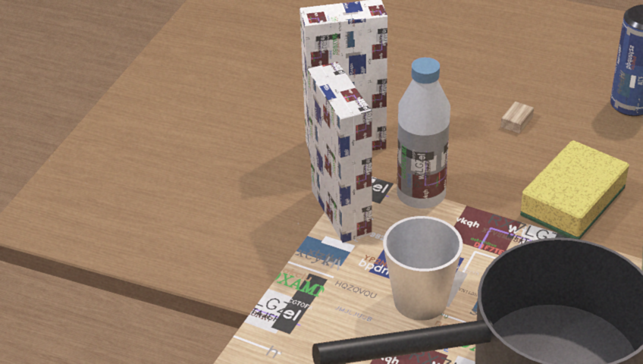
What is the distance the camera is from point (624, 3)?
130.18 inches

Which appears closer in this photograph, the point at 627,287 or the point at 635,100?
the point at 627,287

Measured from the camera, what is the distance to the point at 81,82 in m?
3.101

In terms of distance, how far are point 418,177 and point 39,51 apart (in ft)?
6.758

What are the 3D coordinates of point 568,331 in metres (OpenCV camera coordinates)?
(0.251, 0.152, 1.240)

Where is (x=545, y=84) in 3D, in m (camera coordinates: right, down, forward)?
(0.287, -0.125, 1.564)

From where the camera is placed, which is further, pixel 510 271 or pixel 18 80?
pixel 18 80

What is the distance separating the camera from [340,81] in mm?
1286

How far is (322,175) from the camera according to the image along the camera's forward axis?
4.450ft

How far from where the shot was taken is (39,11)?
3.354 meters

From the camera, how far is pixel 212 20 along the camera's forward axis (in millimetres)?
1698

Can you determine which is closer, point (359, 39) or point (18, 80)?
point (359, 39)

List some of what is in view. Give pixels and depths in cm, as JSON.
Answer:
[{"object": "bottle", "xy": [423, 138], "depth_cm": 132.4}, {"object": "box", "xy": [340, 151], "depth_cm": 126.5}]

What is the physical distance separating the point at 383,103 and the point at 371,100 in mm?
15

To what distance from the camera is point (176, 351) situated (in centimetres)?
241.1

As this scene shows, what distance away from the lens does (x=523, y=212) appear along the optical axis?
137.3cm

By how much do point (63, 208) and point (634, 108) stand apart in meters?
0.698

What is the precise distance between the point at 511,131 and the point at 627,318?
13.64 inches
